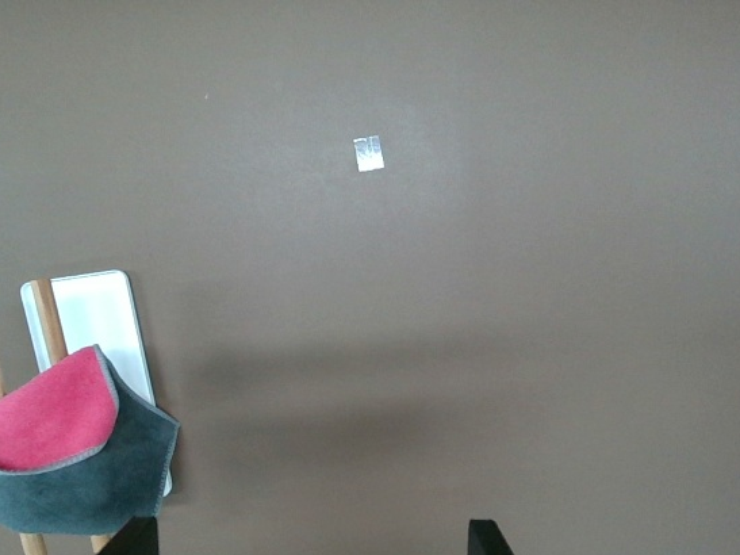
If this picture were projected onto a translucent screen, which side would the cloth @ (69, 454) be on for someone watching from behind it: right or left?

Right.

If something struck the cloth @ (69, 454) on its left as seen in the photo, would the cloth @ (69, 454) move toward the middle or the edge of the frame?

The middle.

